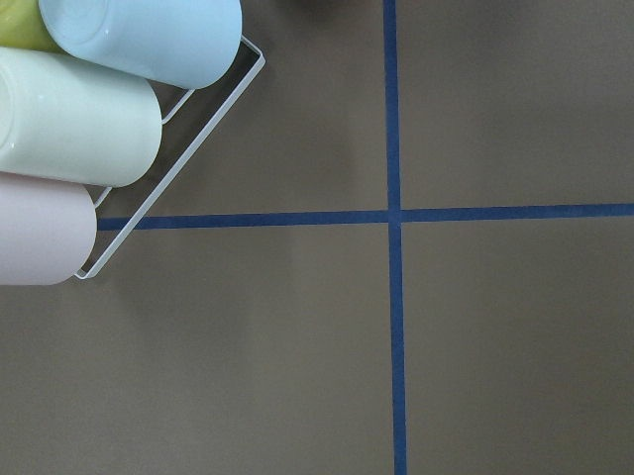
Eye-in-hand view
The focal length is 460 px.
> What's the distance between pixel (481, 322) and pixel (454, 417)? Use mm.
Approximately 78 millimetres.
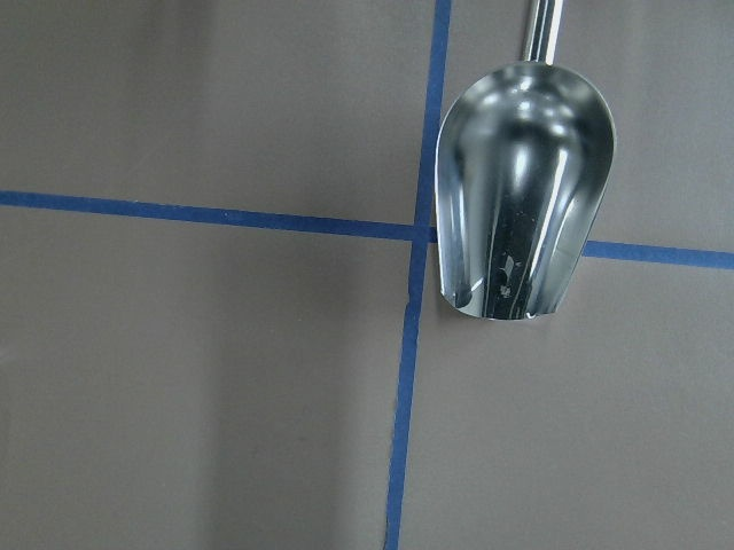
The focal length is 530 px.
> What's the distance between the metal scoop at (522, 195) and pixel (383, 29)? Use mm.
Approximately 142 millimetres.
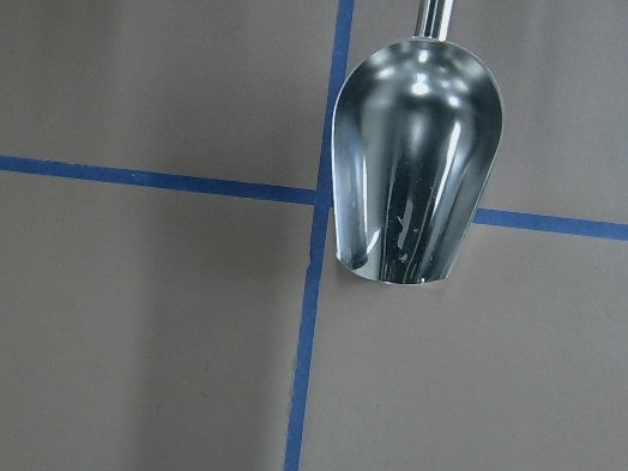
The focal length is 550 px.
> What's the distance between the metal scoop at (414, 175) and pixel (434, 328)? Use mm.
Approximately 103 millimetres.
